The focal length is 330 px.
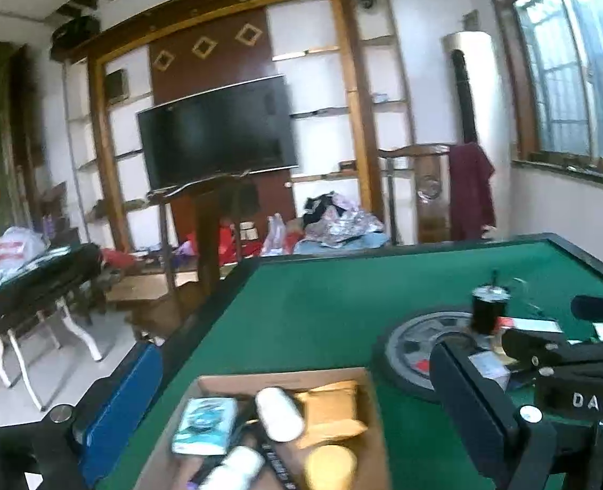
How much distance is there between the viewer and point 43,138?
7.968 feet

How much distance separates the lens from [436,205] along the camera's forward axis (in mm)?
1341

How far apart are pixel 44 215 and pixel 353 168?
2818 mm

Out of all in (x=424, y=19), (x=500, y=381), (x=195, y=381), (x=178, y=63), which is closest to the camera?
(x=500, y=381)

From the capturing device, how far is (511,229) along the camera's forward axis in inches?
76.08

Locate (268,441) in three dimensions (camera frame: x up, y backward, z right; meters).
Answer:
(-0.182, -0.263, -0.030)

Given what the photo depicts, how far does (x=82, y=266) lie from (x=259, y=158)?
4.454 ft

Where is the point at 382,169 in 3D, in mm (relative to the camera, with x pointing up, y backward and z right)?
(529, -2195, 566)

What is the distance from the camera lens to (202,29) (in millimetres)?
2057

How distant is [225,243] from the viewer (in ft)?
7.939

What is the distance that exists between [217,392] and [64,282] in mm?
1470

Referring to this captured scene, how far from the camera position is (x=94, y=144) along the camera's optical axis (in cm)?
235.1

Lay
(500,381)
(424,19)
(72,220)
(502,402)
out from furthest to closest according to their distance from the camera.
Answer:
(72,220) → (424,19) → (500,381) → (502,402)

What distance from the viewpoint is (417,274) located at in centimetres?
63.9

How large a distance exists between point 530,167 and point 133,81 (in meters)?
3.018

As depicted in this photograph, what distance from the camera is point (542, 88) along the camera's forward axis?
1.507 m

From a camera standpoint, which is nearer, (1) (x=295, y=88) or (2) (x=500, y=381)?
(2) (x=500, y=381)

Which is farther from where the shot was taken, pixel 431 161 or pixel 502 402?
pixel 431 161

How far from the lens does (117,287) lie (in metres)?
2.248

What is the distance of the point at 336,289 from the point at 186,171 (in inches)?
78.98

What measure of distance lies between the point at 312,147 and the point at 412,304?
1906mm

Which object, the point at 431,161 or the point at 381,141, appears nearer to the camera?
the point at 431,161

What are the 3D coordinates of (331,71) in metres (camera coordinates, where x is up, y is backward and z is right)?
(1.229, -2.078, 0.218)
